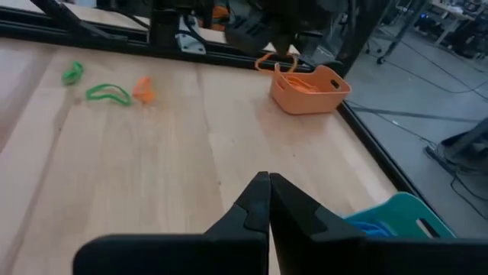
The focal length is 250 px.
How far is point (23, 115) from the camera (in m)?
0.305
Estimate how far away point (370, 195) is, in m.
0.379
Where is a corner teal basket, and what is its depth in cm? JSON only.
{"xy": [397, 214], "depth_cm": 32.4}
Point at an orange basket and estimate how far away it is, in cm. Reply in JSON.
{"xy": [313, 86], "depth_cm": 55.8}
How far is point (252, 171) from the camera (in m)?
0.348
